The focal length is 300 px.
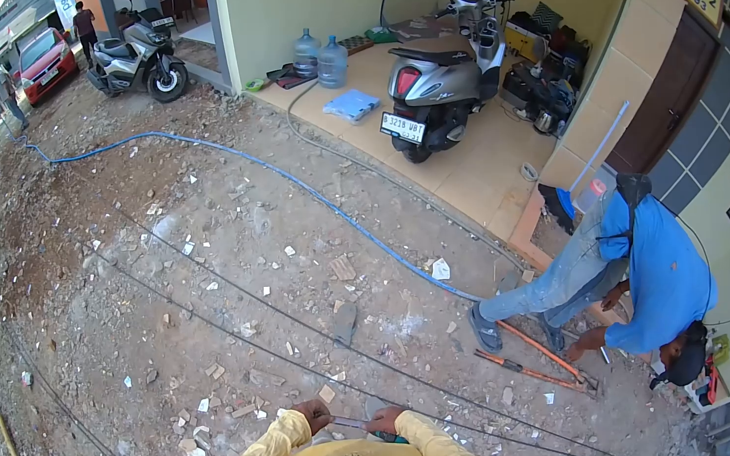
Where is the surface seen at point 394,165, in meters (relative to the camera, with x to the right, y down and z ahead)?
(0.194, -0.415, 1.967)

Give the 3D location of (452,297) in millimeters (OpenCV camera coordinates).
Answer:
(455, 352, 1485)

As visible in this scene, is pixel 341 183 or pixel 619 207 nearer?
pixel 619 207

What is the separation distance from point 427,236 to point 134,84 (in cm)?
328.3

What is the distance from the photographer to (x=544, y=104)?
2.18m

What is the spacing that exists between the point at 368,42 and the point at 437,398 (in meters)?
3.40

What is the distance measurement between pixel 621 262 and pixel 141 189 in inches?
116.71

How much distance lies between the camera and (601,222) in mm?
814

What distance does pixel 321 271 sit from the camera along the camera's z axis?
1575 millimetres

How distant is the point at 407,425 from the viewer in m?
0.51

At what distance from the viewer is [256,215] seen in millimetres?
1754

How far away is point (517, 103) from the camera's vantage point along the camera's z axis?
238.6 centimetres

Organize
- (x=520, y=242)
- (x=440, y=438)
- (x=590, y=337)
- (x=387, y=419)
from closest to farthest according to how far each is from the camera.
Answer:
(x=440, y=438) < (x=387, y=419) < (x=590, y=337) < (x=520, y=242)

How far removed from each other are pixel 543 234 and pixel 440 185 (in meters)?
0.76

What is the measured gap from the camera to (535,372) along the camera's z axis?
126.3 cm

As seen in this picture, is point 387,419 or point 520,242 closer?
point 387,419

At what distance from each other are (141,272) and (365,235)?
1393 mm

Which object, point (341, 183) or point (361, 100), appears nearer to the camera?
point (341, 183)

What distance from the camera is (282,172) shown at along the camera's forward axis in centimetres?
195.1

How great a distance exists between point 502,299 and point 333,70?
2135mm

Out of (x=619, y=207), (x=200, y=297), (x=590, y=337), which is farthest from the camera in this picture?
(x=200, y=297)

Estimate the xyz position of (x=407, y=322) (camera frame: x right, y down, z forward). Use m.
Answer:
(0.213, 0.463, 1.429)

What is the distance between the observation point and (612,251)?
30.10 inches
